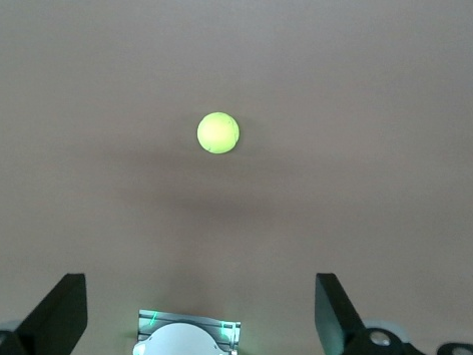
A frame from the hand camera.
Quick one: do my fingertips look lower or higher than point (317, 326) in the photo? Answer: higher
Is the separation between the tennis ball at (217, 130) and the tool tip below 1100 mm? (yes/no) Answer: yes
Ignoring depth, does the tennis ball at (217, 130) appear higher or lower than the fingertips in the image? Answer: higher
